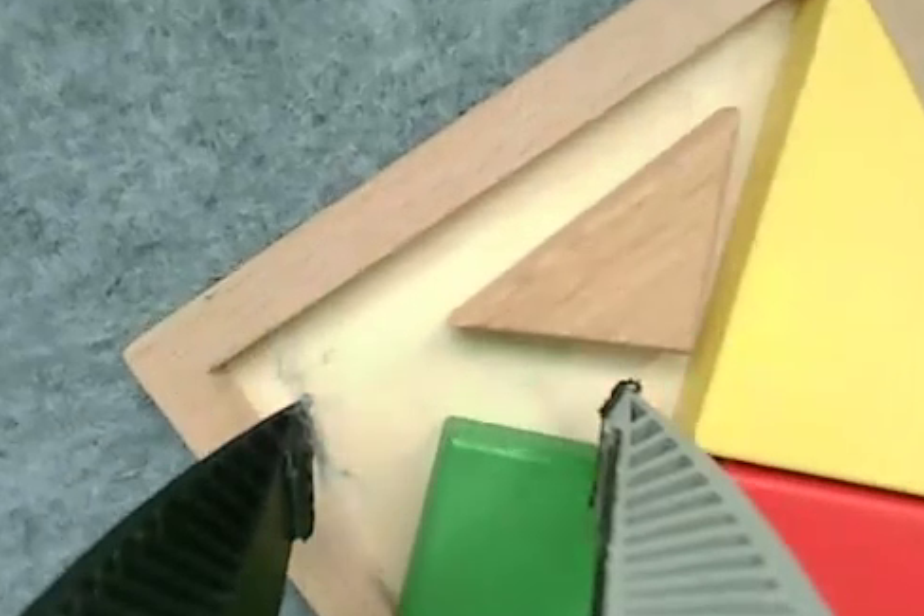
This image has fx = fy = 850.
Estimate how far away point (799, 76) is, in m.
0.115
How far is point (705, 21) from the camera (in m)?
0.113
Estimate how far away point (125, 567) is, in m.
0.093
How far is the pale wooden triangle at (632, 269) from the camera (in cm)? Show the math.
True span ≈ 2.6 cm
Edge pixels: (587, 208), (691, 348)
Span in the image = √((691 − 587)² + (348 − 208)²) = 174 px
Depth = focal length × true span ÷ span in the image = 850 × 2.6 ÷ 174 = 12.7 cm
